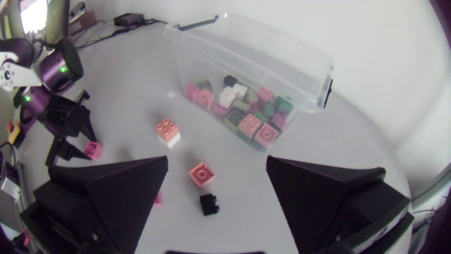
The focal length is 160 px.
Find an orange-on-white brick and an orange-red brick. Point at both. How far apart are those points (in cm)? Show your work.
Orange-on-white brick: at (168, 132), depth: about 26.8 cm
Orange-red brick: at (202, 175), depth: about 24.9 cm
Difference across the image: about 9.2 cm
Depth difference = 26.8 - 24.9 = 1.9 cm
Straight-line distance = sqrt(difference across the image^2 + depth difference^2) = sqrt(9.2^2 + 1.9^2) = 9.4 cm
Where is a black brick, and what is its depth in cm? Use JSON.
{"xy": [208, 204], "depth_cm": 20.8}
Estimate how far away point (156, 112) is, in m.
0.345
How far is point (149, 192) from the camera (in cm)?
7.5
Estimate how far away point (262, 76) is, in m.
0.171
